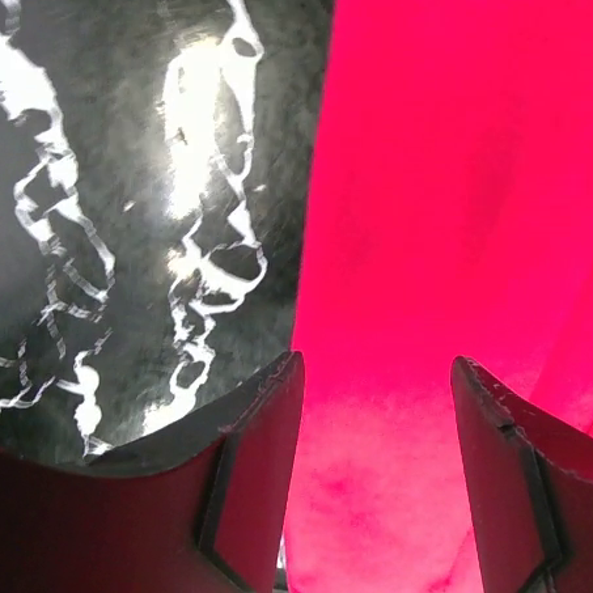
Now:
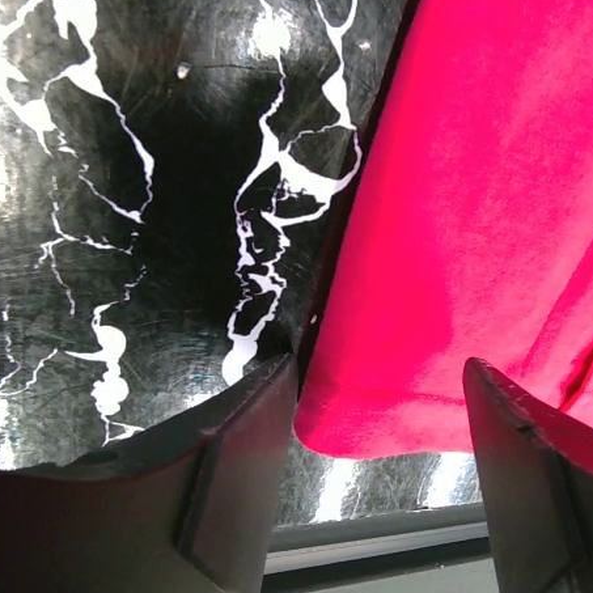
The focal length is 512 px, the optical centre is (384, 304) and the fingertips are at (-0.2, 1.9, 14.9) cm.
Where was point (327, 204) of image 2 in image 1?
[241, 300]
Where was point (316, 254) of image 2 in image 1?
[236, 336]
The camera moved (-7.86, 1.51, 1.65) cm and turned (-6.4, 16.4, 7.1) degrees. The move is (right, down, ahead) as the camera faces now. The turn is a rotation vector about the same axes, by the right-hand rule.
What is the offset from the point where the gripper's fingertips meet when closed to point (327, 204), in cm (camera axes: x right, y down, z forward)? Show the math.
In image 1: (241, 300)
Lens distortion: small
Corrected for the turn = (241, 300) rotated by (6.4, -16.4, -7.1) degrees = (60, 268)
Shift in x = 60 - 327 = -267 px
Pixels from centre = 60 - 384 = -324 px
Depth = (focal length · move right - pixels from centre · move ahead) / shift = (512 · (-7.86) - (-324) · 1.65) / (-267) = (-4024.32 - (-534.6)) / (-267) = -3489.72 / (-267) = 13.1 cm
Right of the camera = (x - centre x) · depth / focal length = (327 - 384) · 13.1 / 512 = -1.5 cm
Down from the camera = (y - centre y) · depth / focal length = (204 - 304) · 13.1 / 512 = -2.6 cm
From the fingertips = (right, down, depth) - fingertips = (-1.5, -2.6, 13.1) - (-0.2, 1.9, 14.9) = (-1.3, -4.5, -1.8) cm
Between the fingers? no
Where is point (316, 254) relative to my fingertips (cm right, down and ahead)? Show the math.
In image 1: (236, 336)
Lens distortion: small
Corrected for the turn = (236, 336) rotated by (6.4, -16.4, -7.1) degrees = (61, 309)
Shift in x = 61 - 316 = -255 px
Pixels from centre = 61 - 384 = -323 px
Depth = (focal length · move right - pixels from centre · move ahead) / shift = (512 · (-7.86) - (-323) · 1.65) / (-255) = (-4024.32 - (-532.95)) / (-255) = -3491.37 / (-255) = 13.7 cm
Right of the camera = (x - centre x) · depth / focal length = (316 - 384) · 13.7 / 512 = -1.8 cm
Down from the camera = (y - centre y) · depth / focal length = (254 - 304) · 13.7 / 512 = -1.3 cm
From the fingertips = (right, down, depth) - fingertips = (-1.8, -1.3, 13.7) - (-0.2, 1.9, 14.9) = (-1.6, -3.2, -1.2) cm
Between the fingers? no
